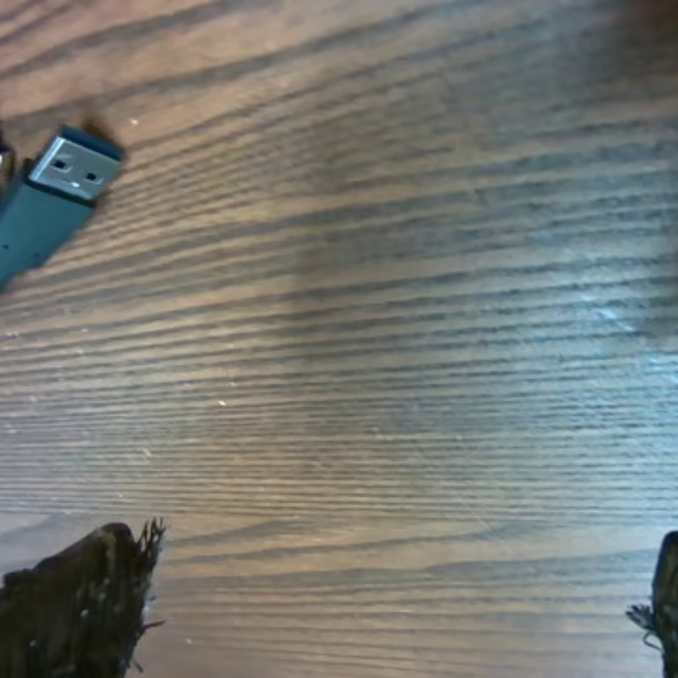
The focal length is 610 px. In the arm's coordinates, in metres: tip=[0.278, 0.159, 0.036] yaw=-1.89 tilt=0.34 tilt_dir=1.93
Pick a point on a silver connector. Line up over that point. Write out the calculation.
Silver connector: at (78, 168)
Spot straight below the gripper: (467, 376)
Error right in the picture: about -0.080 m
Error up in the picture: about 0.039 m
Picture right, in the arm's axes = (cos(yaw), sin(yaw)) = (cos(-1.89), sin(-1.89)) = (-0.314, -0.949)
Picture up, in the arm's axes = (-sin(yaw), cos(yaw)) = (0.949, -0.314)
Move = error right * picture right + error up * picture up = -0.080 * (-0.314, -0.949) + 0.039 * (0.949, -0.314) = (0.062, 0.064) m
Target = tip + move = (0.278, 0.159) + (0.062, 0.064) = (0.340, 0.223) m
Length of the move = sqrt(0.062^2 + 0.064^2) = 0.089 m
Already lined up (within 0.02 m)? 0.089 >= 0.02, so no
